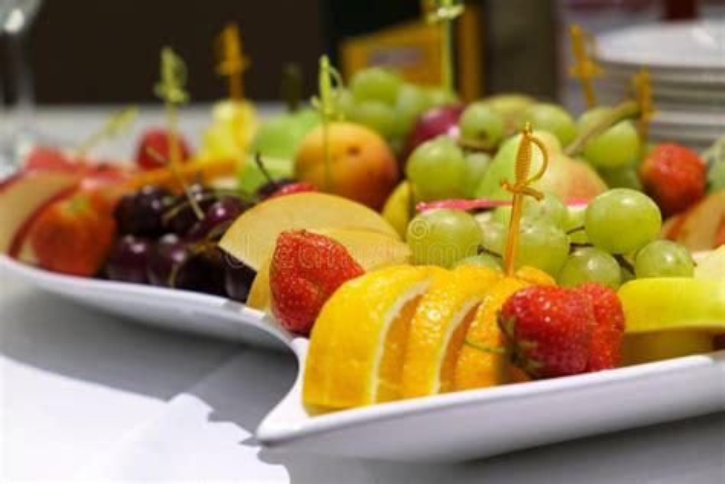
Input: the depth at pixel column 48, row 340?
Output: Along the camera's viewing axis, pixel column 48, row 340 is 0.747 m out.
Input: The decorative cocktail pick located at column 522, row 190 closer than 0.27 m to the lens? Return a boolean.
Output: false
